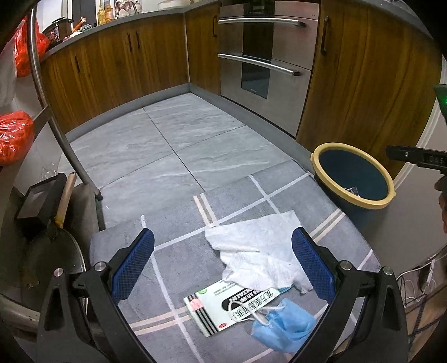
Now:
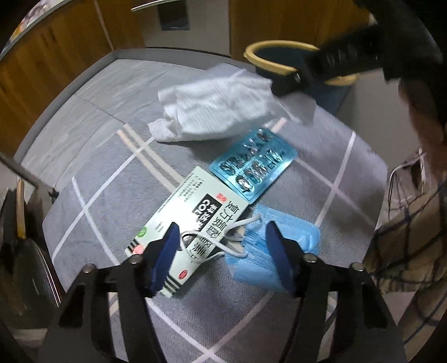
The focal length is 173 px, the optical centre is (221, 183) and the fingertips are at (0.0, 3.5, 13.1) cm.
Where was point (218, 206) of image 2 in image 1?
[260, 291]
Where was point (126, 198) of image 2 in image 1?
[192, 260]
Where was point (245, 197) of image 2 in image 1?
[279, 290]
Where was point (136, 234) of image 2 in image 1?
[197, 291]
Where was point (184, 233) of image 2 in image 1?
[233, 301]
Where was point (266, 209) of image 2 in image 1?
[289, 302]
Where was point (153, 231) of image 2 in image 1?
[211, 293]
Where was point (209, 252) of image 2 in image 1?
[244, 316]
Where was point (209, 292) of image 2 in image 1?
[232, 339]
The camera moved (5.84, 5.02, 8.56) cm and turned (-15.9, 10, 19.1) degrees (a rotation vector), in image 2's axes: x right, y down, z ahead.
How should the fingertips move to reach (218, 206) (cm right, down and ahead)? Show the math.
Same point in image 1: (260, 291)
Lens distortion: too large to triangulate
Depth ≈ 17.1 cm
Right of the camera = (x − centre x) × depth / focal length = (218 − 221) × 17.1 / 173 = -0.3 cm
Down from the camera = (y − centre y) × depth / focal length = (206 − 183) × 17.1 / 173 = 2.3 cm
Offset = (right, down, depth) − fingertips = (-0.3, 2.3, 17.1) − (0.0, 3.5, 13.1) = (-0.3, -1.2, 4.0) cm
Between the fingers? no
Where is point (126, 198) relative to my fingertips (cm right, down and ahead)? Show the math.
Same point in image 1: (192, 260)
Lens distortion: too large to triangulate
Depth ≈ 19.7 cm
Right of the camera ≈ -12.1 cm
Down from the camera ≈ 1.9 cm
Offset = (right, down, depth) − fingertips = (-12.1, 1.9, 19.7) − (0.0, 3.5, 13.1) = (-12.1, -1.6, 6.6) cm
Between the fingers? no
